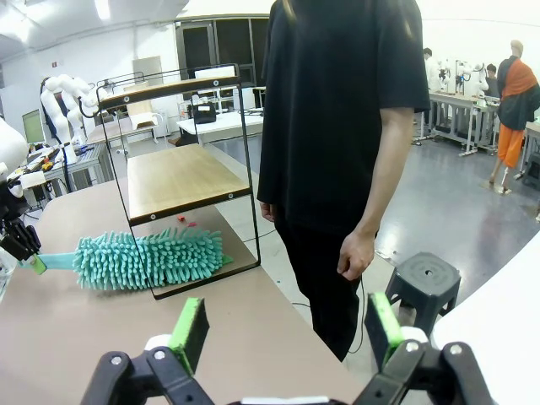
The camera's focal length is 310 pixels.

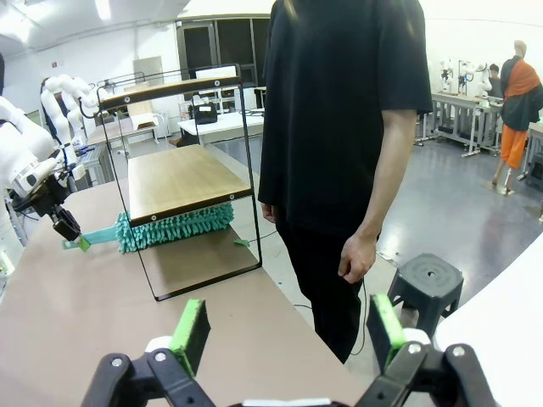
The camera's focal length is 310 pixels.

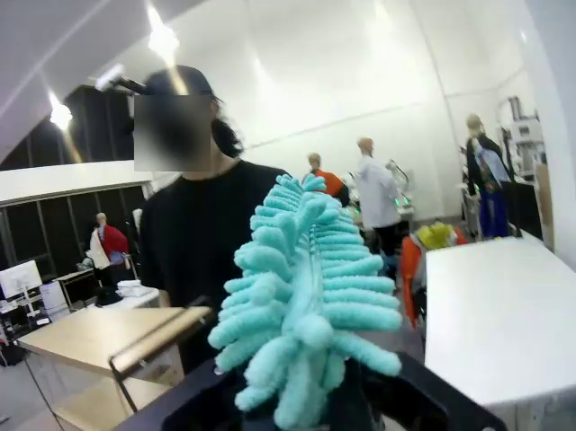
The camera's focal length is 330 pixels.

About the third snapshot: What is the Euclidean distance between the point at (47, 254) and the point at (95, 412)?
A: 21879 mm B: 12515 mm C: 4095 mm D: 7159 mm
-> D
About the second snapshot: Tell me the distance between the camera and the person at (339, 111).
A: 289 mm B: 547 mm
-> B
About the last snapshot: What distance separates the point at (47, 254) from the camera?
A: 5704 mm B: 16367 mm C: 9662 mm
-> A
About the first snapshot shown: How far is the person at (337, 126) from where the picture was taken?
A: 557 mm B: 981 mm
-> A
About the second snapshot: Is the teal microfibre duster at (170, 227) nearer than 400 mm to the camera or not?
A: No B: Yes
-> A
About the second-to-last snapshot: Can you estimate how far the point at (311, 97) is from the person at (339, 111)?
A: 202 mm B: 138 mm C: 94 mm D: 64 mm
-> D
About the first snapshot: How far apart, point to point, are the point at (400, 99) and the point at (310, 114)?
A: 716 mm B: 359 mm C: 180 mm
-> C
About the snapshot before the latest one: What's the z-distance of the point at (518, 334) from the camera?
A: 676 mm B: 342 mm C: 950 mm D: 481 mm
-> B
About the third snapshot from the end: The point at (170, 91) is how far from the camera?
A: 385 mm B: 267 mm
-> A
